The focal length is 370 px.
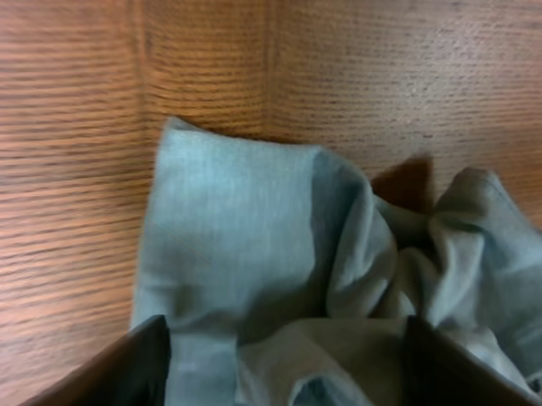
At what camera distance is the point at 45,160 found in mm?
103

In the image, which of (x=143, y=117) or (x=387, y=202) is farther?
(x=387, y=202)

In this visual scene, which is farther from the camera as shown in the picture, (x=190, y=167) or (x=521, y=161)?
(x=521, y=161)

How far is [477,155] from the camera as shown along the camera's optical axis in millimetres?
154

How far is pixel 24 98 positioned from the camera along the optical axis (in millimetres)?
95

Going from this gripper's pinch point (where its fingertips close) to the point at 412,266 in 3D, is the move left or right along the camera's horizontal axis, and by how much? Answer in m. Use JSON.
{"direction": "right", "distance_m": 0.044}

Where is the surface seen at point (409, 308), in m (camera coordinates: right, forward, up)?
(0.044, 0.113, -0.033)

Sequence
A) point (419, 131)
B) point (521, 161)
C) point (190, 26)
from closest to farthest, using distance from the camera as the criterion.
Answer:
point (190, 26) < point (419, 131) < point (521, 161)

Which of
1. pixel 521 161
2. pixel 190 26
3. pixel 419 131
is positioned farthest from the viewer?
pixel 521 161

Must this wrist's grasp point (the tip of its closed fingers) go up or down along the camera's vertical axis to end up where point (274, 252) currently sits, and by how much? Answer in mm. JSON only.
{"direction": "up", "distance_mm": 18}

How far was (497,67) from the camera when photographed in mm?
139

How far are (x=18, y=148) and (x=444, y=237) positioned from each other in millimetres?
130

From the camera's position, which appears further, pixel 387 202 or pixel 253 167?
pixel 387 202

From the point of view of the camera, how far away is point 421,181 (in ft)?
0.490

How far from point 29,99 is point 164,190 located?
4.0cm

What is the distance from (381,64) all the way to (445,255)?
6.8 cm

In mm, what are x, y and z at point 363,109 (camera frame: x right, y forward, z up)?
(33, 128, 33)

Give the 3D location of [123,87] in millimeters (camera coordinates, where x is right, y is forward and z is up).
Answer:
(-40, 102, 32)

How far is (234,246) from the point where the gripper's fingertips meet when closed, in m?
0.033

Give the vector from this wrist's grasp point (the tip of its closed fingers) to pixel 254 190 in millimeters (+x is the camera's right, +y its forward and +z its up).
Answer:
(-9, 19, 38)

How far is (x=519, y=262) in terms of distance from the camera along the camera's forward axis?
0.121 metres

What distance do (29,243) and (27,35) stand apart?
57mm

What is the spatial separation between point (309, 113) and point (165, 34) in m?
0.049

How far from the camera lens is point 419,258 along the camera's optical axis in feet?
0.403

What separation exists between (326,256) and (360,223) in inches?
0.65

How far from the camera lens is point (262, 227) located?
117mm

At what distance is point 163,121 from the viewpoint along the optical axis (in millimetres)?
108
